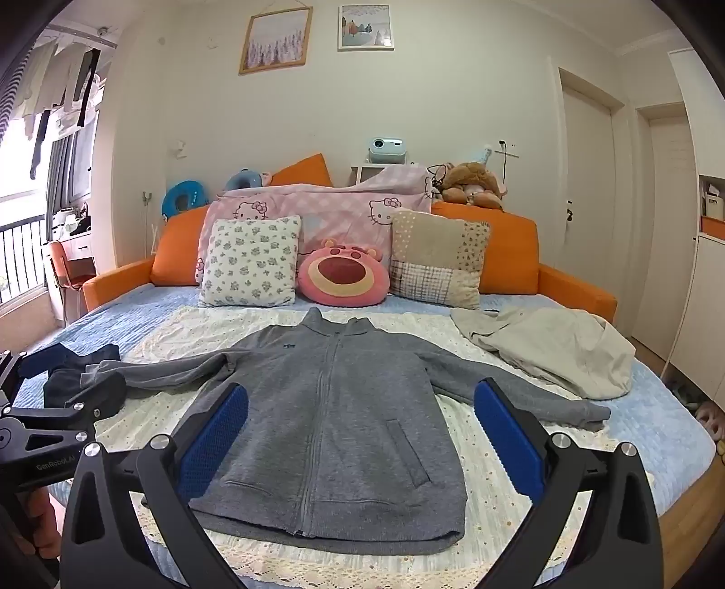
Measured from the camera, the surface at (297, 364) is 57.0 centimetres away.
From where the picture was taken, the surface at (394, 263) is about 111.7 centimetres away.
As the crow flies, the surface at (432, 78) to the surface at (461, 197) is 78.3 centimetres.
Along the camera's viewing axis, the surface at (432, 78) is 119.4 centimetres out.
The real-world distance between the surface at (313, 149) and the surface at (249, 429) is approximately 141.4 centimetres.
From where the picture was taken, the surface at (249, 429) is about 38.5 centimetres away.
